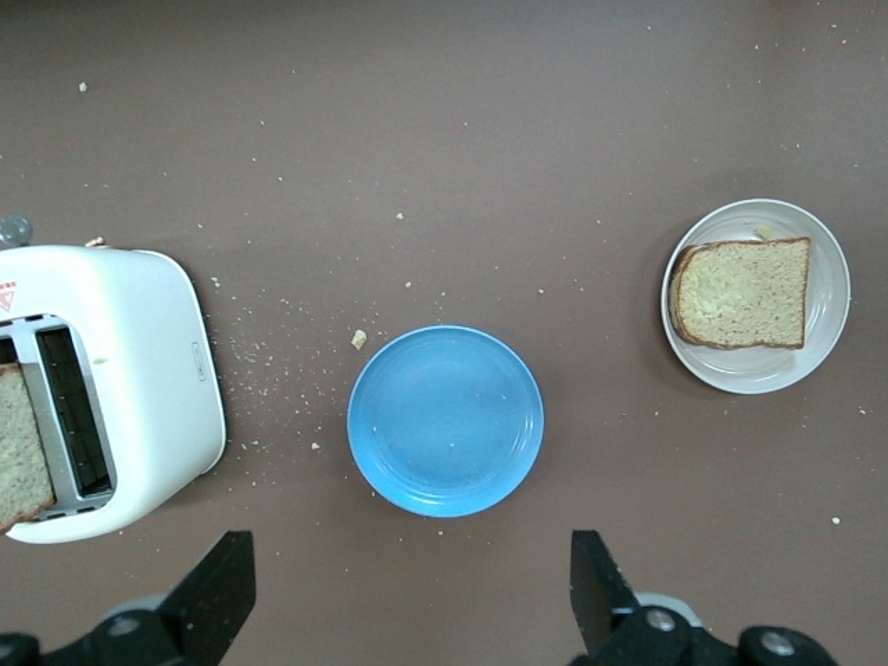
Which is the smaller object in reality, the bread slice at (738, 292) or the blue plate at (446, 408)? the bread slice
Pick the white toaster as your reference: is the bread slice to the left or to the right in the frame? right
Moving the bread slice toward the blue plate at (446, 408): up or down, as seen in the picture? down
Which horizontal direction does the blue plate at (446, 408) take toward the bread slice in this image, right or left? right
